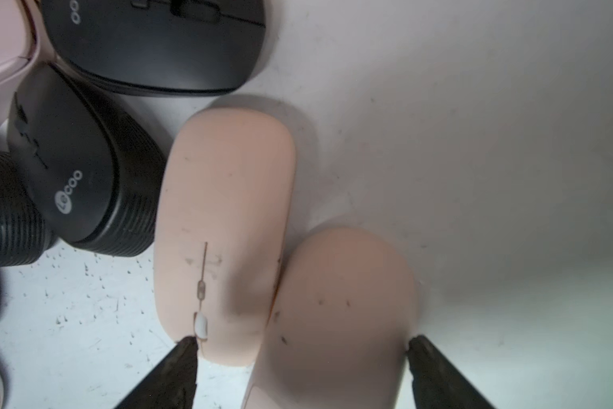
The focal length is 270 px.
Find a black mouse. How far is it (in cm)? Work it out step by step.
Location: (155, 27)
Endpoints: (46, 27), (264, 27)
Apparent size = 264 − 46 = 218 px
Actual size ≈ 8.6 cm
Depth = focal length × actual size / apparent size = 270 × 8.6 / 218 = 10.7 cm
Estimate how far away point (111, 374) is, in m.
0.161
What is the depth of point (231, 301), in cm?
10.7
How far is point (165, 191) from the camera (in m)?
0.112
